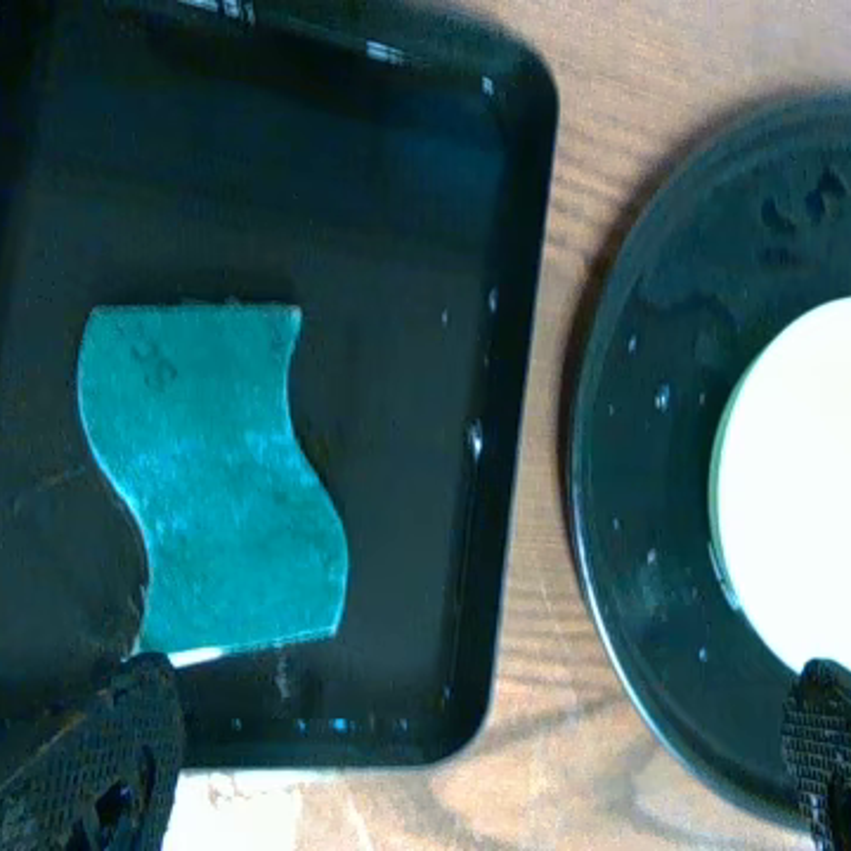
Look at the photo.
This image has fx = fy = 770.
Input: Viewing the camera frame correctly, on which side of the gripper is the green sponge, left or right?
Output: Left
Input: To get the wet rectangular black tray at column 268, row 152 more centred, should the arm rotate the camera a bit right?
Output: No
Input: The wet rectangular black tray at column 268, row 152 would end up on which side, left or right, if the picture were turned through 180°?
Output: Right
